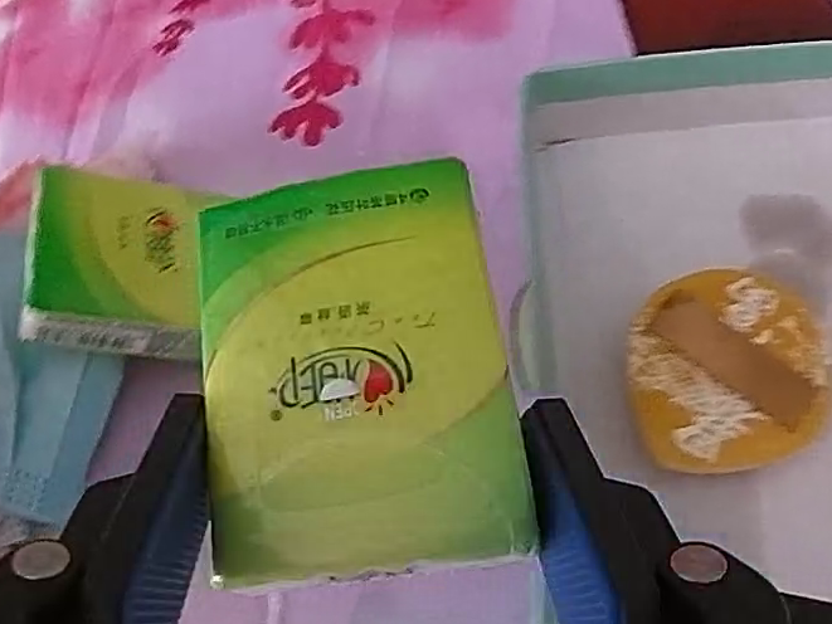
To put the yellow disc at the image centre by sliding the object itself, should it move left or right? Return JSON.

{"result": "left"}

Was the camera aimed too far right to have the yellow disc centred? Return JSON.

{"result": "no"}

